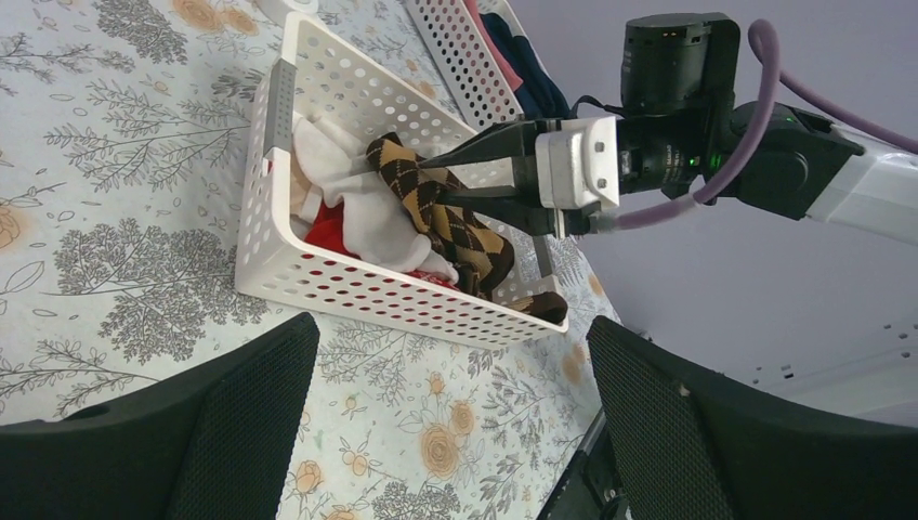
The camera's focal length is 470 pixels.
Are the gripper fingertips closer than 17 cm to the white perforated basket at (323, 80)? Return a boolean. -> false
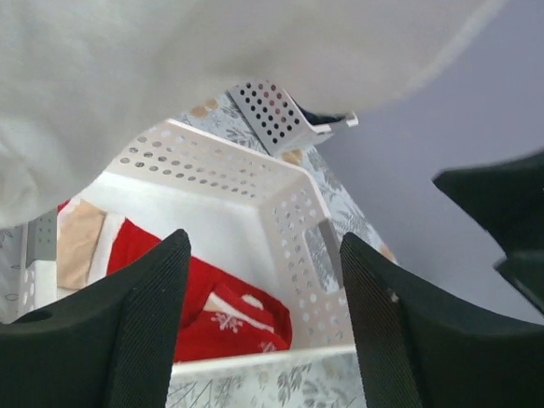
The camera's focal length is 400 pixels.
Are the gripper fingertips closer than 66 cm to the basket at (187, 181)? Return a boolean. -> true
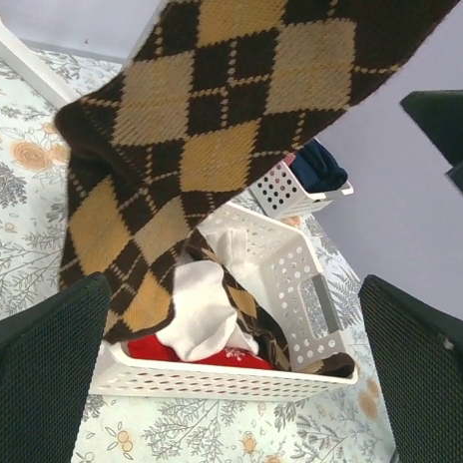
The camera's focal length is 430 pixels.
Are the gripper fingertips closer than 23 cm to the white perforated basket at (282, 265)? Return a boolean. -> false
